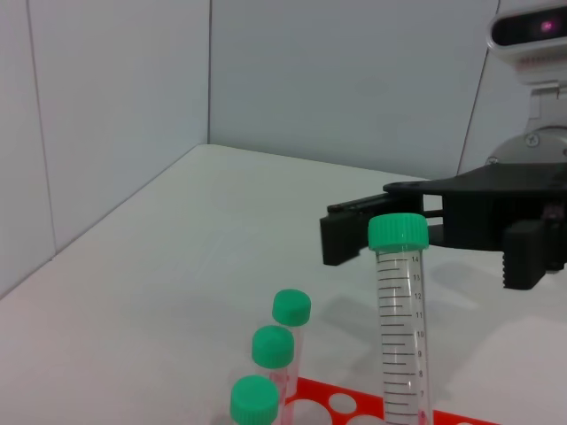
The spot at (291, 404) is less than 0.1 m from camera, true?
No.
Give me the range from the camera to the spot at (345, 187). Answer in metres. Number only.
0.73
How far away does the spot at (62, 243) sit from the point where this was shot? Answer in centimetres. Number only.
52
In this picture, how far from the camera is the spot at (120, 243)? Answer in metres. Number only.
0.55
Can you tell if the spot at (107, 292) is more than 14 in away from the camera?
Yes.
